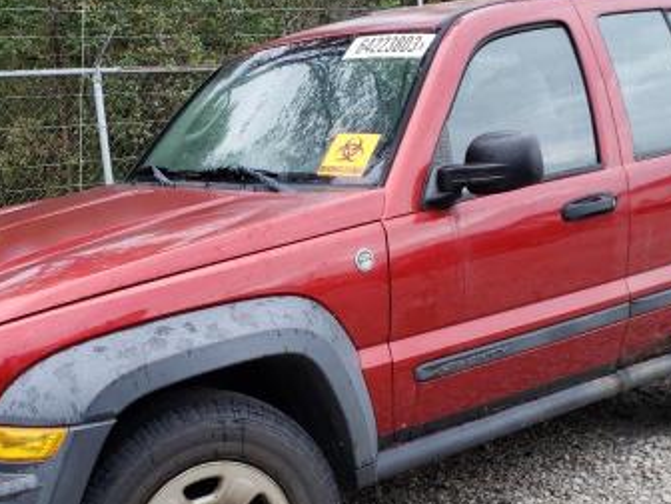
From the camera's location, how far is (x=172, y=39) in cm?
883

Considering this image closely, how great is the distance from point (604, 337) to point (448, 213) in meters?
0.91

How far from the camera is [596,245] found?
358 cm

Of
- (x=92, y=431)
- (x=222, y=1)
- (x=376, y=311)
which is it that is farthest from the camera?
(x=222, y=1)

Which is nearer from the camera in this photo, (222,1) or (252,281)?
(252,281)

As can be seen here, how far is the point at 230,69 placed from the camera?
4.19 m

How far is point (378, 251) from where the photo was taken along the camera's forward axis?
3.00 metres

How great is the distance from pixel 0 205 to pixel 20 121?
25.0 inches

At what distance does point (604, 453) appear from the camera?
4279 millimetres

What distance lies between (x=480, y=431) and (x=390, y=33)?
140 centimetres

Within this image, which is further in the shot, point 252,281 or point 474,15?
point 474,15

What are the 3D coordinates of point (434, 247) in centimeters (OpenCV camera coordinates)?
(30, -1, 312)

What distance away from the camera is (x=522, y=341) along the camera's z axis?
3384 mm

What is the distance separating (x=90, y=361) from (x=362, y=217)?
94 centimetres

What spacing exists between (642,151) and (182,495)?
2.17m

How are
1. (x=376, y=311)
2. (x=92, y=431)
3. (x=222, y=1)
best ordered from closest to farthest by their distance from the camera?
(x=92, y=431) < (x=376, y=311) < (x=222, y=1)

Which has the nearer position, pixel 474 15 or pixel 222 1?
pixel 474 15

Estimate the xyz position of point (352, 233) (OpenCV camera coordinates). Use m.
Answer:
(0.05, -0.05, 2.96)

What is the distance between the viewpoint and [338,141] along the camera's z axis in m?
3.30

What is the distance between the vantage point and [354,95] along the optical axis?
3431mm

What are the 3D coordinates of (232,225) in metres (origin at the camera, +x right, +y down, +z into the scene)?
(-0.29, -0.07, 2.86)

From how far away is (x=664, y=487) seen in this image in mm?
3892

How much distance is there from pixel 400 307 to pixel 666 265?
1342mm
